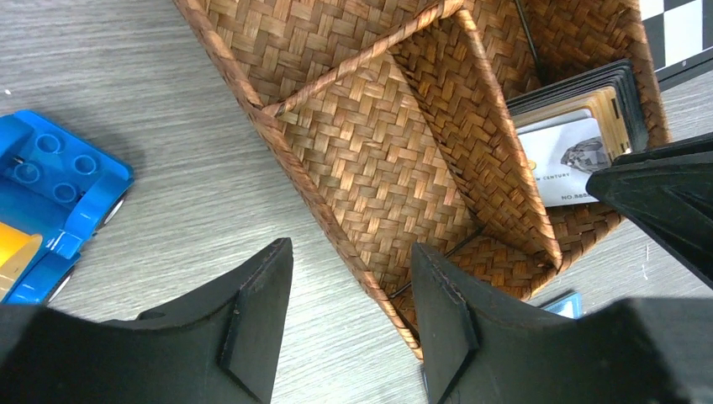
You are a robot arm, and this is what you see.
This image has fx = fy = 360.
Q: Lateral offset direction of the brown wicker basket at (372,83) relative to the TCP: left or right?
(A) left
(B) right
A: B
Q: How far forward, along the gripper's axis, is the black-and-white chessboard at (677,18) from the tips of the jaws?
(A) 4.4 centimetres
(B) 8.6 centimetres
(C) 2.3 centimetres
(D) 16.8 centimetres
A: D
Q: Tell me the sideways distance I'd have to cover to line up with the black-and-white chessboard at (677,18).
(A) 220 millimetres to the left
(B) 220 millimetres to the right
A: B
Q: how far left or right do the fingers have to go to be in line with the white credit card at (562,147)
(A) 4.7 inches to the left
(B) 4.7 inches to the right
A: B
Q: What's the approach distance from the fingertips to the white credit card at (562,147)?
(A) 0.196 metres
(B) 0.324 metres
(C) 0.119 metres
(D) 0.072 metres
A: D
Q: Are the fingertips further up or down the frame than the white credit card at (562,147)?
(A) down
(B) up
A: A
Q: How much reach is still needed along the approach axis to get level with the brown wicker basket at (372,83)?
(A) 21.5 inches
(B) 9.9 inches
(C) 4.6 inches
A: C
